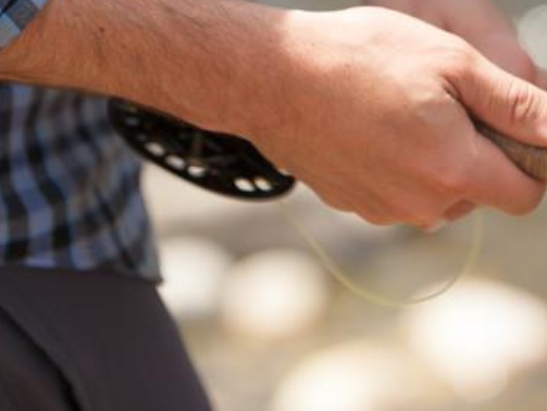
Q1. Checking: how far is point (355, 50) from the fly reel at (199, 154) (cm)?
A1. 15.4 cm

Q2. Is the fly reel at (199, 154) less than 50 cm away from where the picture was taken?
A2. no

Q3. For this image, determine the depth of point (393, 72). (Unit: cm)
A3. 102.1 cm

